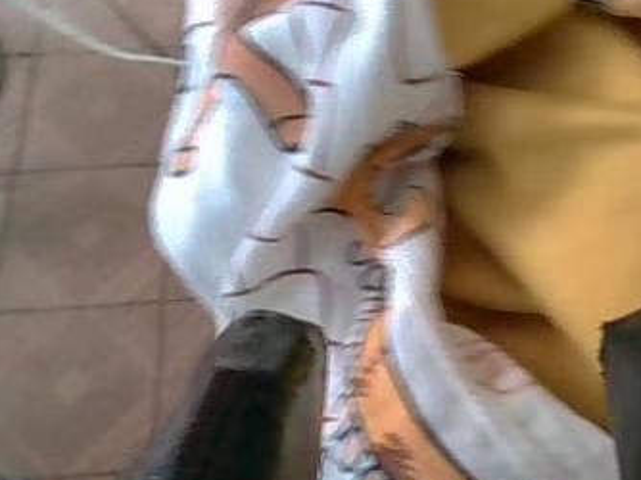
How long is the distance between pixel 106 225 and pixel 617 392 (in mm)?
888

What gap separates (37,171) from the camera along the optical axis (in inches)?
38.62

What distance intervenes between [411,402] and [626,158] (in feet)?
0.22

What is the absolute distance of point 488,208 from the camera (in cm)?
16.9

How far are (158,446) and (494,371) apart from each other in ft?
0.33

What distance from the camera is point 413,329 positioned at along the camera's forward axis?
0.16 m

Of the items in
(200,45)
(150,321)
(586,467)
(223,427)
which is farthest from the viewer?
(150,321)

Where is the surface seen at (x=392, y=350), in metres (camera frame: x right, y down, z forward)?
(0.016, 0.024, 0.164)

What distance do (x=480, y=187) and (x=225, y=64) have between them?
6.6 cm

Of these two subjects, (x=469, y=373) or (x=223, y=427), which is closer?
(x=223, y=427)

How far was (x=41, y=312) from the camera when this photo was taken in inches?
35.72

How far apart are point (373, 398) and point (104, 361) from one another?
751 mm

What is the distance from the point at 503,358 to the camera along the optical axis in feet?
0.52

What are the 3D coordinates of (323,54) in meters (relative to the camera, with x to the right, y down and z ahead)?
(0.001, -0.040, 0.170)

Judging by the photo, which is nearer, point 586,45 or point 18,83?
point 586,45

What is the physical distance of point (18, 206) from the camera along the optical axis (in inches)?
38.00

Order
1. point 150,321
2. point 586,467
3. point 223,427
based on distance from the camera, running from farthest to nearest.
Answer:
1. point 150,321
2. point 586,467
3. point 223,427

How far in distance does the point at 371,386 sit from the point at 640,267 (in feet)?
0.21

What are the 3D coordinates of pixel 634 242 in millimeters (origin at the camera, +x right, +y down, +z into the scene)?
(62, 0, 145)

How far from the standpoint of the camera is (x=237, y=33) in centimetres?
18.7

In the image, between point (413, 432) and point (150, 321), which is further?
point (150, 321)

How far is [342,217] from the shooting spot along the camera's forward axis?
0.18m

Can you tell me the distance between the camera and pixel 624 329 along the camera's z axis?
0.10m
